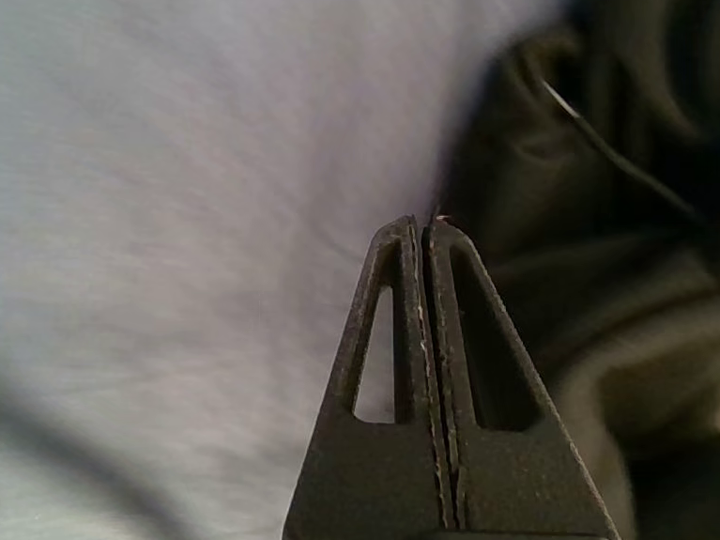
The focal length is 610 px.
Question: 0.1 m: is the surface at (412, 141) farther than that from the camera?
Answer: Yes.

Question: From the camera's point of view, is the surface at (373, 11) or the surface at (615, 101) farther away?
Answer: The surface at (615, 101).

Question: What is the depth value of the surface at (442, 125)?
Answer: Around 0.246 m.

Question: Between the surface at (615, 101) and the surface at (442, 125), what's the distance?
Answer: Around 0.079 m.

Question: Is the surface at (346, 169) farther from the camera than the surface at (19, 135)?
Answer: Yes.

Question: Based on this photo, what's the distance between the surface at (19, 135) and the surface at (373, 11)?
Answer: Around 0.117 m.

Question: Distance of the surface at (75, 496) from the lens?
Answer: Around 0.194 m.

Question: I'd like to know the distance between the surface at (346, 169) and the surface at (412, 141).
Answer: Around 0.034 m.

